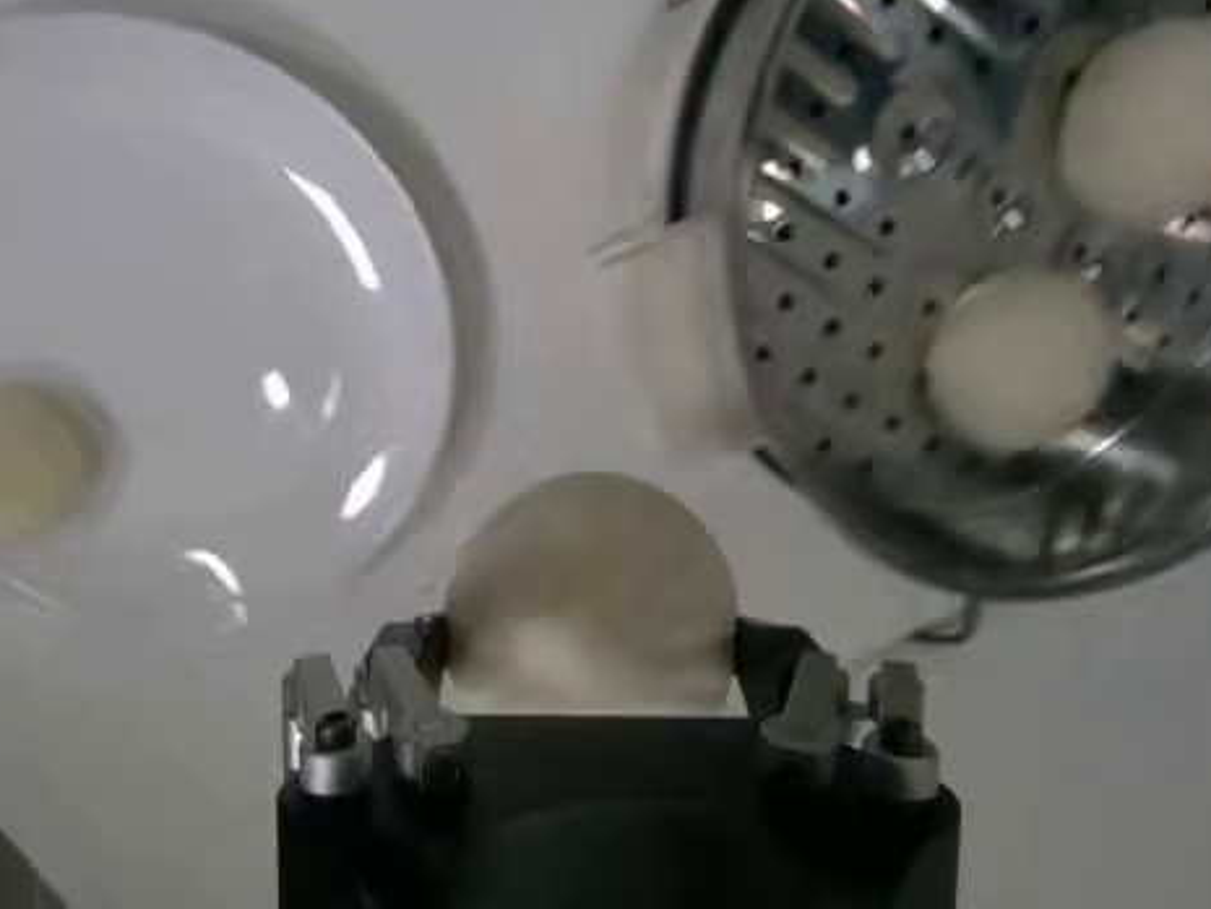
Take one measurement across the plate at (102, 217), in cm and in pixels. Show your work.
Actual size ~ 31.1 cm
Edge pixels: (89, 608), (157, 24)
Size in the image = sqrt((157 - 89)**2 + (608 - 24)**2) = 588 px
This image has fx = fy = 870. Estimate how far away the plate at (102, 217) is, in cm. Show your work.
Depth = focal length * actual size / size in the image = 870 * 31.1 / 588 = 46.0 cm
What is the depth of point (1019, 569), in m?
0.34
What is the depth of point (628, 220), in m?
0.48
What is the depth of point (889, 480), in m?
0.40
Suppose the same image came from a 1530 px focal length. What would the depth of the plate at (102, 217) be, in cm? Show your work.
Depth = focal length * actual size / size in the image = 1530 * 31.1 / 588 = 80.9 cm
